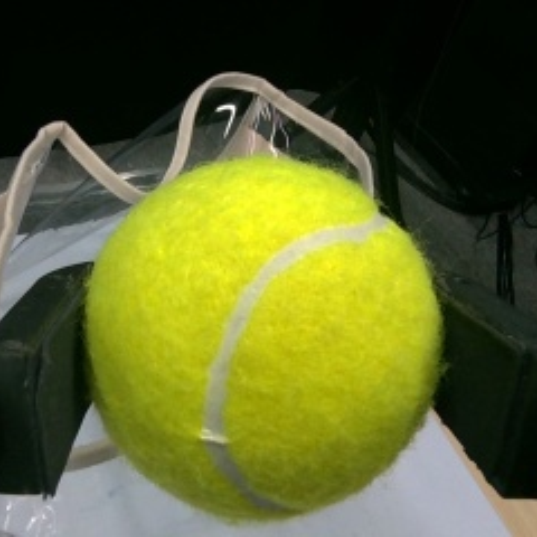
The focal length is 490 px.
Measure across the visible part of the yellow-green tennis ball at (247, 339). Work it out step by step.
Actual span ≈ 6.0 cm
Endpoints: (89, 359), (440, 315)
Span in pixels = √((440 − 89)² + (359 − 315)²) = 354 px
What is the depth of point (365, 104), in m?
1.420
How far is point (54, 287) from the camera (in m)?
0.088
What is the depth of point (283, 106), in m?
0.350
